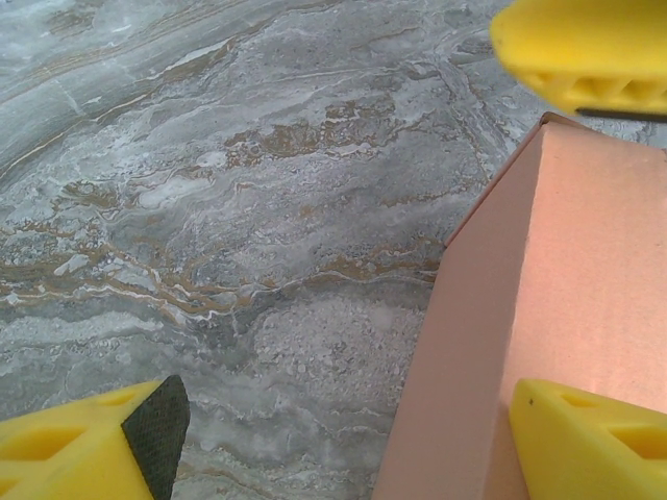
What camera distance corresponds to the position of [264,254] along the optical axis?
8.62 inches

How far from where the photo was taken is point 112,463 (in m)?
0.067

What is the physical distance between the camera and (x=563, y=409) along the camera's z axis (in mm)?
73

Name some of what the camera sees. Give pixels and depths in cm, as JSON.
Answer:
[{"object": "paper box", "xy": [552, 302], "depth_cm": 10.8}]

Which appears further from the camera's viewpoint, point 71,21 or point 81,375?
point 71,21

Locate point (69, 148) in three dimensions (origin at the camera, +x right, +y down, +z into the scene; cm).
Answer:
(-15.7, -6.0, 23.6)

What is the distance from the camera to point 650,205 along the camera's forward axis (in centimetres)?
12.4

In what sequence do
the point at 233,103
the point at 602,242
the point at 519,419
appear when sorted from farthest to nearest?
the point at 233,103
the point at 602,242
the point at 519,419

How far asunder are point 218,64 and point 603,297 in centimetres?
27.1

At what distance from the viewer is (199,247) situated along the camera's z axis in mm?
217

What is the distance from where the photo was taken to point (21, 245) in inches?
8.12

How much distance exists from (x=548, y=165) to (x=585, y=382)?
6.7 cm

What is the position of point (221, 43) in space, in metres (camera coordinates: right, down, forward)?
(-0.084, -0.149, 0.292)

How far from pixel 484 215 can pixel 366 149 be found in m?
0.110

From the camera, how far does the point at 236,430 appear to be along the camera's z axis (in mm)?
179

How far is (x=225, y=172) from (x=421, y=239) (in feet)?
0.396

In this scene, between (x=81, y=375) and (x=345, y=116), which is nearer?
(x=81, y=375)

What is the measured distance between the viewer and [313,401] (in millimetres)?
188
